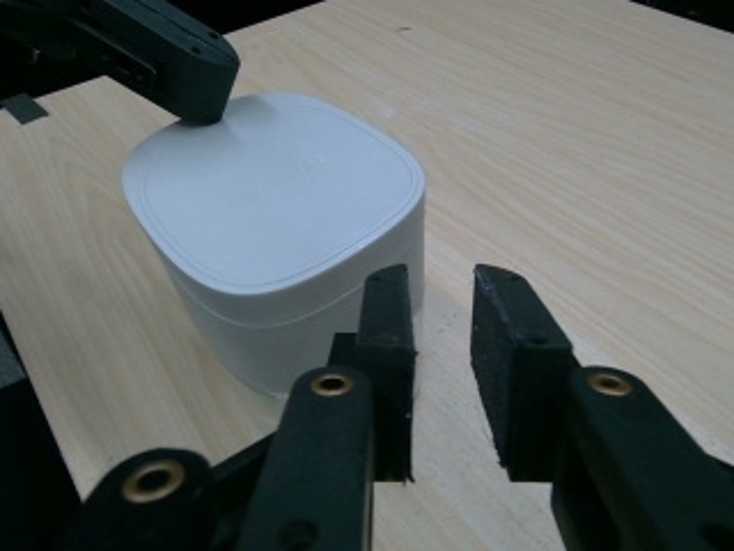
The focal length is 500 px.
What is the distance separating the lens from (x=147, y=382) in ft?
0.77

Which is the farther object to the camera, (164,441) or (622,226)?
(622,226)

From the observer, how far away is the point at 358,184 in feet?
0.46

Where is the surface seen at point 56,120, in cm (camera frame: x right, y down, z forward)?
(-23.5, -11.8, 39.2)

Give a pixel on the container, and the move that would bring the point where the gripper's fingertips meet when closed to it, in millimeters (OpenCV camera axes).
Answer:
[283, 219], offset (-38, -21, 21)

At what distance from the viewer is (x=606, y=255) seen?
26.7 centimetres

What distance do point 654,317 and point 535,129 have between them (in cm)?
16.9

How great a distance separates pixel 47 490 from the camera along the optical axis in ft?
1.02

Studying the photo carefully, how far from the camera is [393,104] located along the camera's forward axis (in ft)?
1.25

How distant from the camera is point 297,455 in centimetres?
5.8

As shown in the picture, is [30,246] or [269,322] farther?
[30,246]

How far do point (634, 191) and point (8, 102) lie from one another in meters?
0.47

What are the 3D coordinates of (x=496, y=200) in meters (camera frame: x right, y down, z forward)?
(0.080, -0.046, 0.302)

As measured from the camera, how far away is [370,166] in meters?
0.14

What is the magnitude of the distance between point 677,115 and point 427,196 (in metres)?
0.21

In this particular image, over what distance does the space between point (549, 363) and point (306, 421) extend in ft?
0.12

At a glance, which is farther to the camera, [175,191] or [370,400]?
[175,191]

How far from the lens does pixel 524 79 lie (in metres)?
0.40
